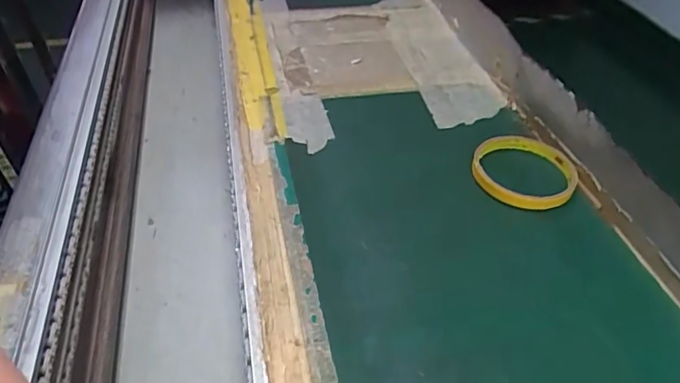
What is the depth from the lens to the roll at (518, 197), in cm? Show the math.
Edge pixels: (473, 154), (575, 189)
Actual size across the line of sight ≈ 9.1 cm
Size in pixels = √((575 - 473)² + (189 - 154)²) = 108 px
Focal length ≈ 510 px
Depth = focal length · actual size / size in pixels = 510 · 9.1 / 108 = 43.0 cm
